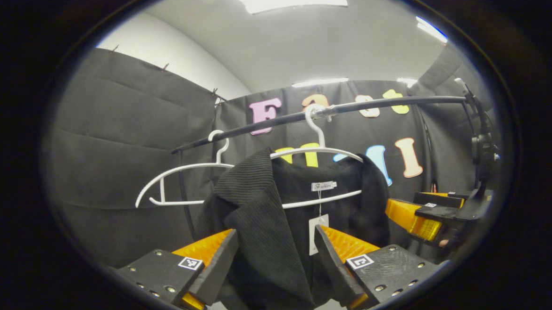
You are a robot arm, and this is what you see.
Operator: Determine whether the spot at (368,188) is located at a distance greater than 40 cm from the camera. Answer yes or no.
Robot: no
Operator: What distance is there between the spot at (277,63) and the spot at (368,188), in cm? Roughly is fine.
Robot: about 281 cm
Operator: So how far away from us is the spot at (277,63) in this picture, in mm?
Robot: about 2275 mm
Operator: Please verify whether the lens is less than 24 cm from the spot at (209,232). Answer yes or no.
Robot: yes
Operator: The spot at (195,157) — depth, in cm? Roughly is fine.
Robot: about 103 cm
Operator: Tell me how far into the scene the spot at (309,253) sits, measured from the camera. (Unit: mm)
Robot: about 214 mm
